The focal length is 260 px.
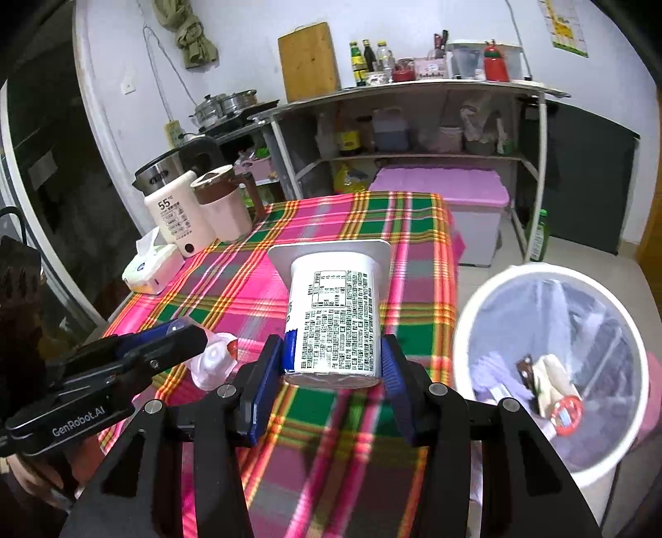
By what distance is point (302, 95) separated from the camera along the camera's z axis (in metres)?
1.062

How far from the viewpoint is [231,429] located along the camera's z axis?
0.063 meters

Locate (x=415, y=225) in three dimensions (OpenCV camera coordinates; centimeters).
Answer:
(12.5, -7.7, 35.0)

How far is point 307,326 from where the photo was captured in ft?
0.346

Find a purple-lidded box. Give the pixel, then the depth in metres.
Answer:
(443, 186), 0.823 metres

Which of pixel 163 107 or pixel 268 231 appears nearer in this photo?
pixel 268 231

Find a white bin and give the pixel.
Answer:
[550, 368]

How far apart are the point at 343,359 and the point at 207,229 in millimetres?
471

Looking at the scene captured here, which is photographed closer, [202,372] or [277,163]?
[202,372]

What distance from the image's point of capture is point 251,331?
27.7 cm

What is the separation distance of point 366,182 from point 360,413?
1243mm

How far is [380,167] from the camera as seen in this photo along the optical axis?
46.25 inches

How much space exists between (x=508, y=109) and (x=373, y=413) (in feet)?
4.178

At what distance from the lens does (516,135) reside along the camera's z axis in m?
0.783

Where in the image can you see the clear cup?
(213,364)

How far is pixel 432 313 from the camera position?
23.3 cm

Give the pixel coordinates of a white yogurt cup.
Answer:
(334, 319)

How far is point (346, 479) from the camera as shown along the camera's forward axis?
0.462 ft

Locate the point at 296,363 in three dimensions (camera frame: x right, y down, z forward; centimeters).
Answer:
(-1.3, 3.4, 9.8)

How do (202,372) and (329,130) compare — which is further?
(329,130)
